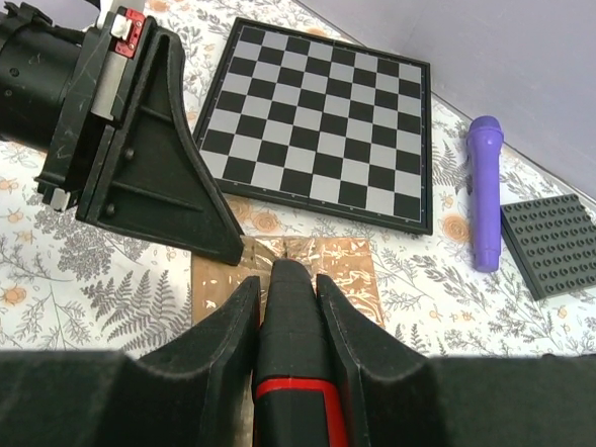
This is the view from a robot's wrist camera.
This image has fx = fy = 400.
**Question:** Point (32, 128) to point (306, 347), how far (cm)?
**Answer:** 17

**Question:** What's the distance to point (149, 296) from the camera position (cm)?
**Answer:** 42

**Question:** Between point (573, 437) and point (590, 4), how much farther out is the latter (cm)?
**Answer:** 44

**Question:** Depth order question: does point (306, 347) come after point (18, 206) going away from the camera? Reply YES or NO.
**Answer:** NO.

